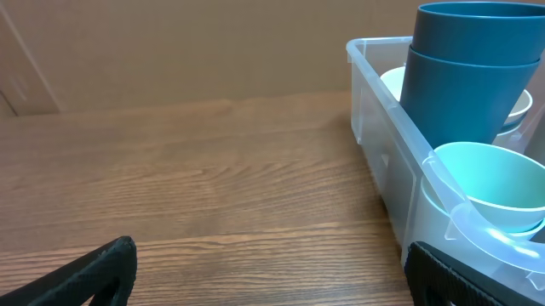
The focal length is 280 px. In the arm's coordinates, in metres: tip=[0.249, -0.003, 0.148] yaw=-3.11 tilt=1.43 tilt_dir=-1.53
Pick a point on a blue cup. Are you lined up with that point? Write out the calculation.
Blue cup: pixel (458, 99)
Spot straight below the gripper: below the picture
Offset right in the picture ≈ 0.139 m
Offset up in the picture ≈ 0.137 m
Picture right, in the arm's axes = (cos(yaw), sin(yaw)) = (cos(-3.11), sin(-3.11)) = (-1.000, -0.032)
Picture up, in the arm's axes = (-sin(yaw), cos(yaw)) = (0.032, -1.000)
Move = offset right * picture right + offset up * picture up = 0.139 * (-1.000, -0.032) + 0.137 * (0.032, -1.000) = (-0.135, -0.141) m
Goal = tip + move = (0.249, -0.003) + (-0.135, -0.141) = (0.114, -0.144) m
Distance to move = sqrt((-0.135)^2 + (-0.141)^2) = 0.195 m
Lined up (within 0.02 m)? 0.195 >= 0.02, so no
